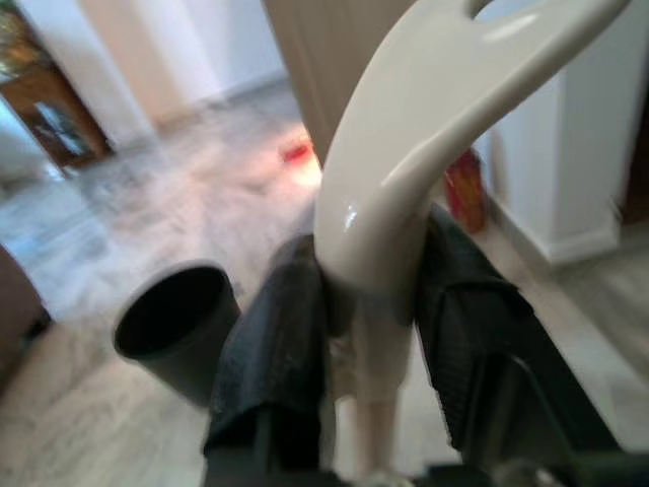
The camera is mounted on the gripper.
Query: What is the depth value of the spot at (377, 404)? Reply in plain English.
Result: 10.1cm from the camera.
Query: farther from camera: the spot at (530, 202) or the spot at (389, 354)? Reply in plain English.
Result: Probably the spot at (530, 202).
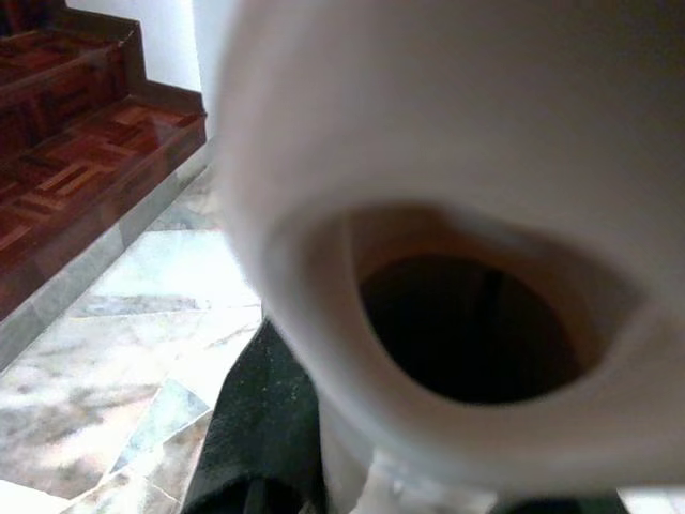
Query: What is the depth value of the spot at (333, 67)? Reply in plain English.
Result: 7.0cm from the camera.
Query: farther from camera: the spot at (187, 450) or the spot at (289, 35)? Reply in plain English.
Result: Probably the spot at (187, 450).
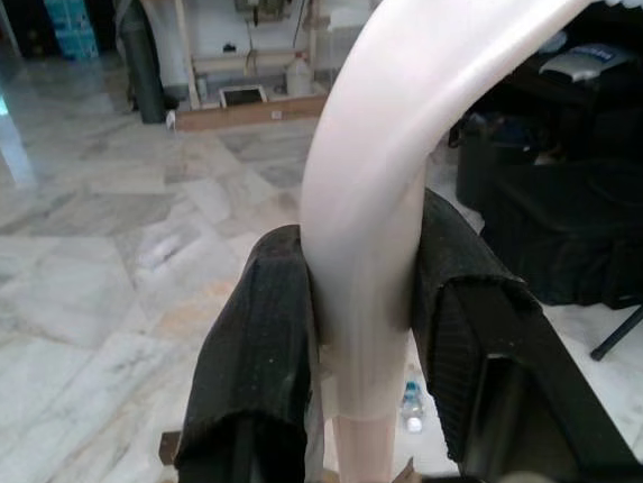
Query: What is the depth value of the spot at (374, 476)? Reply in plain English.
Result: 12.1cm from the camera.
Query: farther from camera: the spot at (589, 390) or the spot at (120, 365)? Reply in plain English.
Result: Probably the spot at (120, 365).
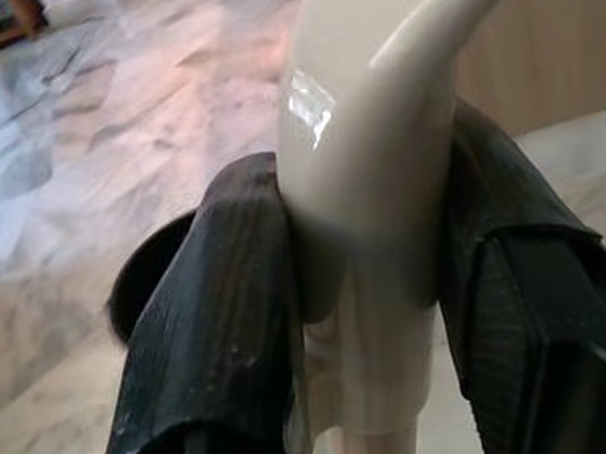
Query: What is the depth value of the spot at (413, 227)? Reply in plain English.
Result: 7.5cm from the camera.
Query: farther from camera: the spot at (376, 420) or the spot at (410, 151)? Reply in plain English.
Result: Probably the spot at (376, 420).
